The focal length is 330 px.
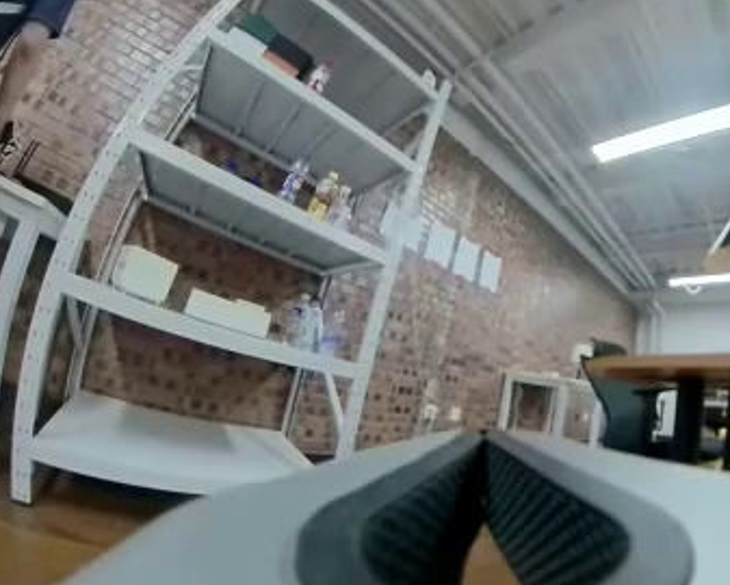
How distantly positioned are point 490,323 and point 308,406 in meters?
1.319

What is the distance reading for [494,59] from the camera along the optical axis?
1.637m

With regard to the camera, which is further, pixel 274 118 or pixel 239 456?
pixel 274 118

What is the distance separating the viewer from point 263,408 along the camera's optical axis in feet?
4.673

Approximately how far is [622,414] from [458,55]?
2267 millimetres

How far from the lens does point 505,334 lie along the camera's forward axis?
87.11 inches

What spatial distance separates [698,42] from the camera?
94.5cm

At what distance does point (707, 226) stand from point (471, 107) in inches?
121.91

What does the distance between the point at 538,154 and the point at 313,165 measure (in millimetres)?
1671

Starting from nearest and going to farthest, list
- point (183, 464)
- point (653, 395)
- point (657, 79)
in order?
point (183, 464) → point (653, 395) → point (657, 79)

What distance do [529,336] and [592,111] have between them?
6.160 ft

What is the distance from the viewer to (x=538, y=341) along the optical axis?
2413mm

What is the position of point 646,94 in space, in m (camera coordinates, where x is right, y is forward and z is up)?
(1.876, 1.472, 1.414)

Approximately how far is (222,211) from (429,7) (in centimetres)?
144.4

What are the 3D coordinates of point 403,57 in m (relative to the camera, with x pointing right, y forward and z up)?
(0.178, 1.853, 1.544)

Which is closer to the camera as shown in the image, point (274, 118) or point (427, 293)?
point (274, 118)

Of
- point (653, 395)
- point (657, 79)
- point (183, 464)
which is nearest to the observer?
point (183, 464)

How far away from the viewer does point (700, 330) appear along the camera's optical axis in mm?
2962

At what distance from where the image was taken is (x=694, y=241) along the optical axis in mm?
2484

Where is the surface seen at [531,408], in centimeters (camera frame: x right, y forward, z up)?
(127.0, 227.8, -95.1)

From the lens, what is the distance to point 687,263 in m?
2.898

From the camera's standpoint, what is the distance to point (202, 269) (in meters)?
1.341

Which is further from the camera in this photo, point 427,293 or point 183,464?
point 427,293
